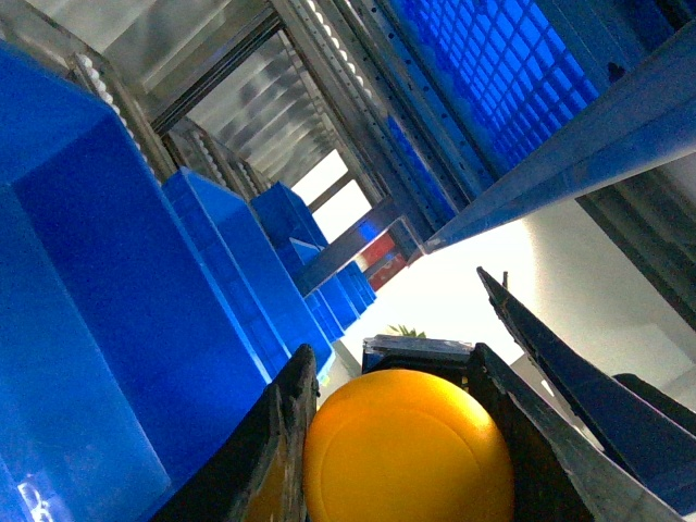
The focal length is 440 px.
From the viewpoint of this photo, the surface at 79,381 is 45.7cm away.
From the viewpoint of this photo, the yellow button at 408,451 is 7.3cm away.
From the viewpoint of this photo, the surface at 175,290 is 47.8cm away.
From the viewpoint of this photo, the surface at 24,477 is 36.6cm away.
